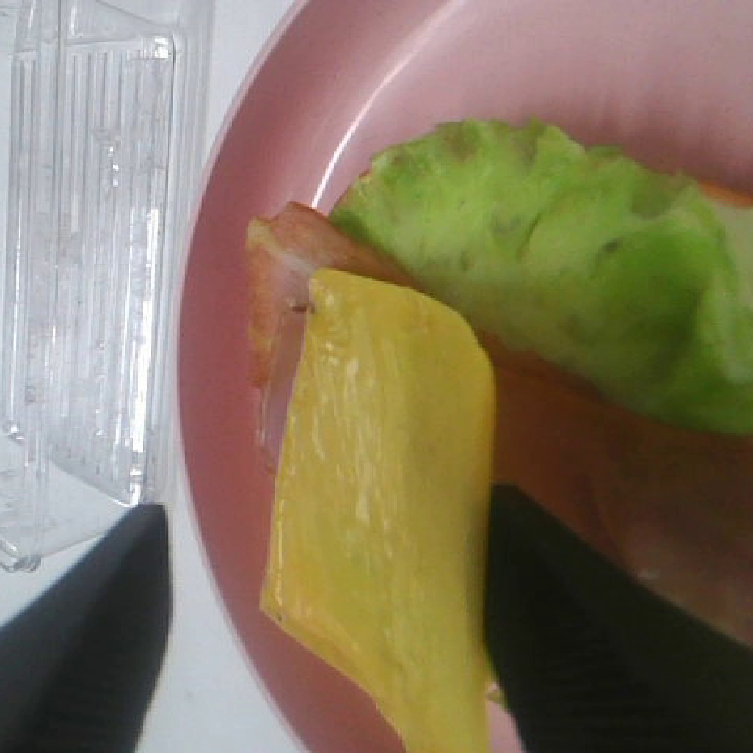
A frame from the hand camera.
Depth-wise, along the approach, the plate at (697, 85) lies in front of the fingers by 2.0 inches.
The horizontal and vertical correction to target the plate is 2.8 inches right and 2.6 inches up.
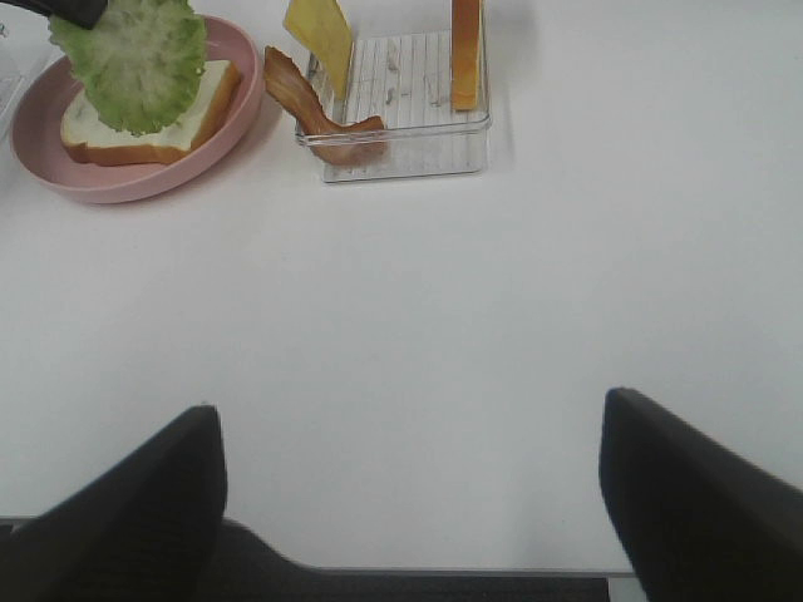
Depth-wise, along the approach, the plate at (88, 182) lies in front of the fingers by 15.1 inches.
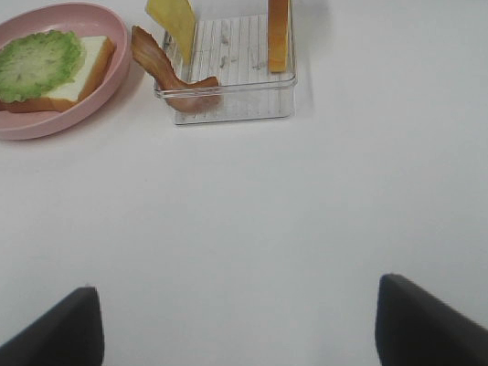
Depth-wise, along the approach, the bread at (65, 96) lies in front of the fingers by 14.9 inches.
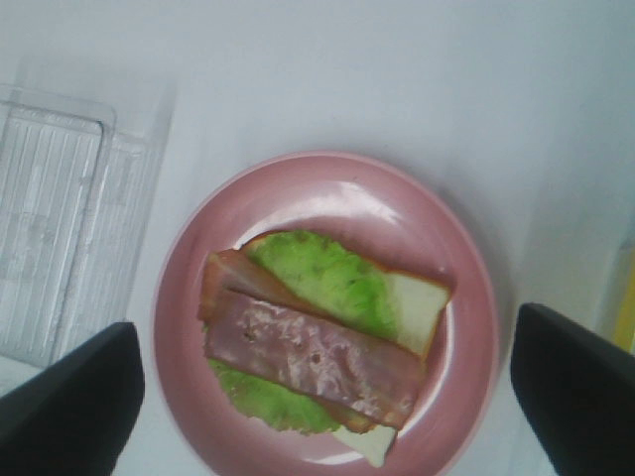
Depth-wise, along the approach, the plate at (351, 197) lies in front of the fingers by 7.4 inches.
